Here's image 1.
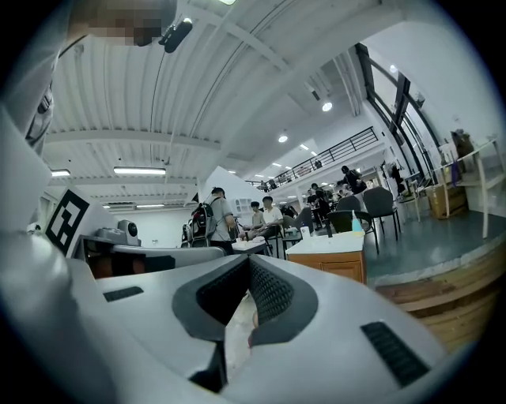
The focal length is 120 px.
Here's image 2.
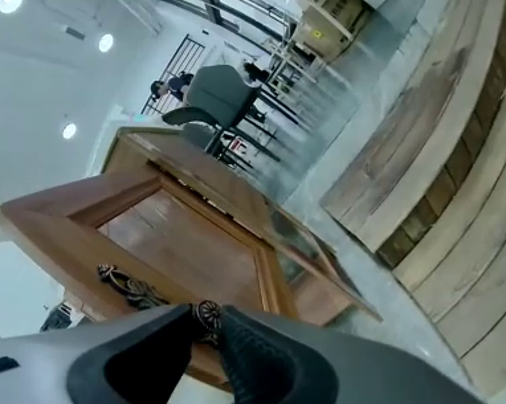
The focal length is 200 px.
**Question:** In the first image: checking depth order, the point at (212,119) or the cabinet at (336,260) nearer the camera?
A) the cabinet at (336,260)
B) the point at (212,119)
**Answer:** A)

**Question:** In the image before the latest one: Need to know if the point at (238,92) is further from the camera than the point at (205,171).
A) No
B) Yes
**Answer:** A)

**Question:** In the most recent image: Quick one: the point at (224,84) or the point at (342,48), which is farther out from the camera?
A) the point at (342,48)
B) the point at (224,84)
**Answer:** A)

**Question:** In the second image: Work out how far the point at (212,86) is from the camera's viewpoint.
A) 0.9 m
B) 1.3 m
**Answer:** B)

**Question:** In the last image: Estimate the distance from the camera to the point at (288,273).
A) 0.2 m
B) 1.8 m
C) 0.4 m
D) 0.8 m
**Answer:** D)

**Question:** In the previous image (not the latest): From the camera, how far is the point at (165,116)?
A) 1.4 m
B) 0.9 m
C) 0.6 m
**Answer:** A)

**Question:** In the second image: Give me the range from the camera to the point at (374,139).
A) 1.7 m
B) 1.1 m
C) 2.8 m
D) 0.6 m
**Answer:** D)

